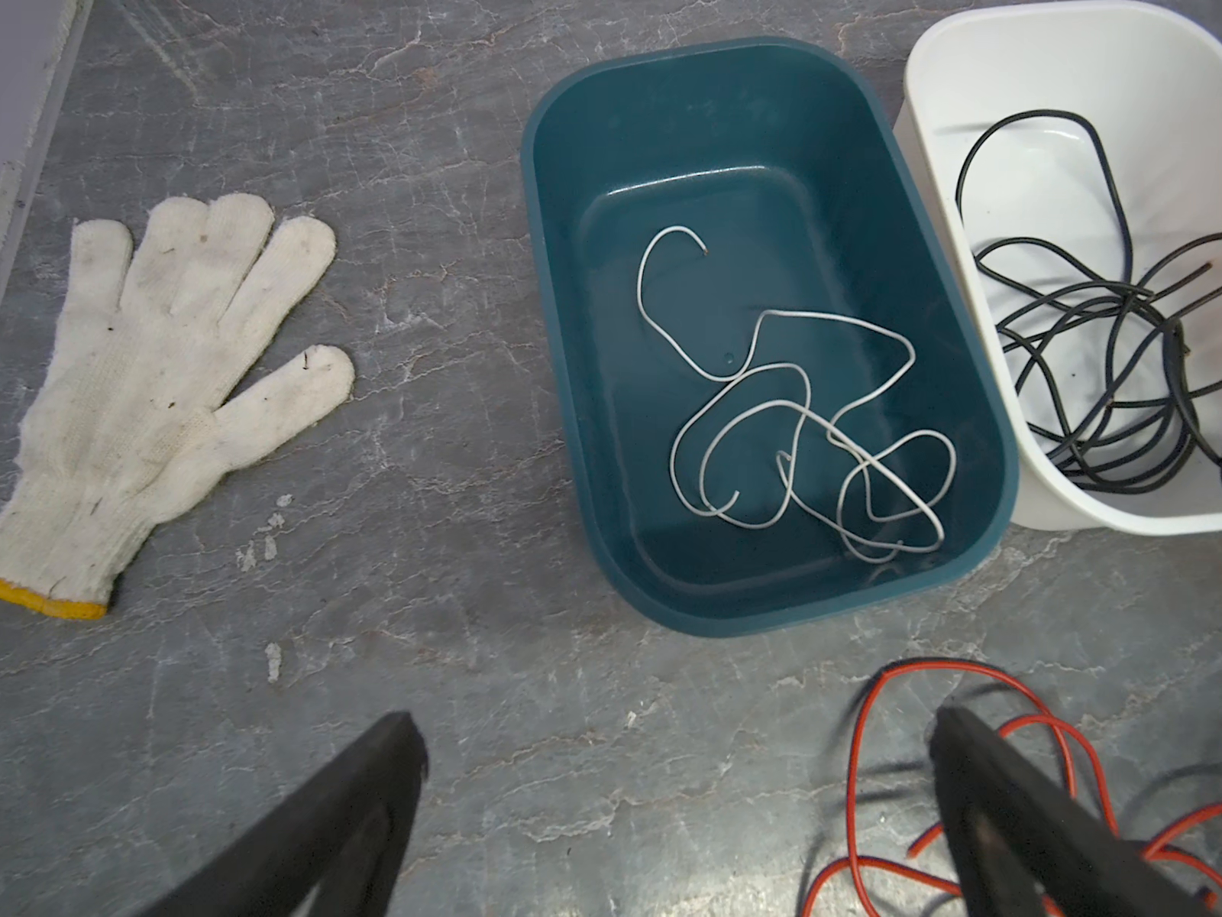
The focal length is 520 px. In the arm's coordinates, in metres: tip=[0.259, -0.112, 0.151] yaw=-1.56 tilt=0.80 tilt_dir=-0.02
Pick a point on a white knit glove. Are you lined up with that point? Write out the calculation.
White knit glove: pixel (165, 326)
Where the gripper would land if lowered vertically: (651, 686)
Gap right in the image ≈ -0.252 m
Gap up in the image ≈ 0.163 m
Image right, in the arm's axes = (cos(yaw), sin(yaw)) = (cos(-1.56), sin(-1.56)) = (0.011, -1.000)
Image up, in the arm's axes = (-sin(yaw), cos(yaw)) = (1.000, 0.011)
Move = gap right × image right + gap up × image up = -0.252 × (0.011, -1.000) + 0.163 × (1.000, 0.011) = (0.160, 0.254) m
Target = tip + move = (0.259, -0.112) + (0.160, 0.254) = (0.419, 0.142) m
Distance to move = √(0.160² + 0.254²) = 0.300 m
Lined up (within 0.02 m)? 0.300 ≥ 0.02, so no
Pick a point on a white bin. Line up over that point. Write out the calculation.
White bin: pixel (1117, 62)
Where the gripper would land if lowered vertically: (651, 686)
Gap right in the image ≈ 0.242 m
Gap up in the image ≈ 0.285 m
Image right, in the arm's axes = (cos(yaw), sin(yaw)) = (cos(-1.56), sin(-1.56)) = (0.011, -1.000)
Image up, in the arm's axes = (-sin(yaw), cos(yaw)) = (1.000, 0.011)
Move = gap right × image right + gap up × image up = 0.242 × (0.011, -1.000) + 0.285 × (1.000, 0.011) = (0.288, -0.239) m
Target = tip + move = (0.259, -0.112) + (0.288, -0.239) = (0.547, -0.351) m
Distance to move = √(0.288² + (-0.239)²) = 0.374 m
Lined up before the move (within 0.02 m)? 0.374 ≥ 0.02, so no
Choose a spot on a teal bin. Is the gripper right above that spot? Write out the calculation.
Teal bin: pixel (735, 138)
Where the gripper would land if lowered vertically: (651, 686)
Gap right in the image ≈ 0.044 m
Gap up in the image ≈ 0.261 m
Image right, in the arm's axes = (cos(yaw), sin(yaw)) = (cos(-1.56), sin(-1.56)) = (0.011, -1.000)
Image up, in the arm's axes = (-sin(yaw), cos(yaw)) = (1.000, 0.011)
Move = gap right × image right + gap up × image up = 0.044 × (0.011, -1.000) + 0.261 × (1.000, 0.011) = (0.261, -0.041) m
Target = tip + move = (0.259, -0.112) + (0.261, -0.041) = (0.520, -0.153) m
Distance to move = √(0.261² + (-0.041)²) = 0.264 m
Lined up (within 0.02 m)? 0.264 ≥ 0.02, so no
